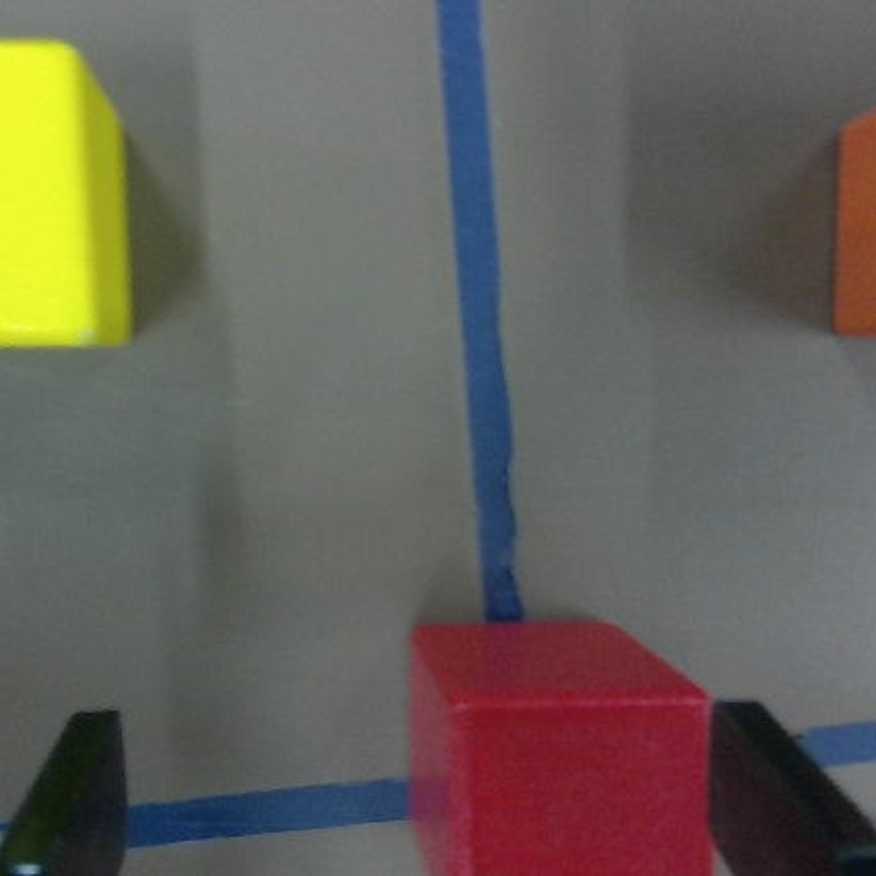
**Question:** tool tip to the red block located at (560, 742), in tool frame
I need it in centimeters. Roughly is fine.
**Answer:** 3 cm to the right; 1 cm down; 1 cm forward

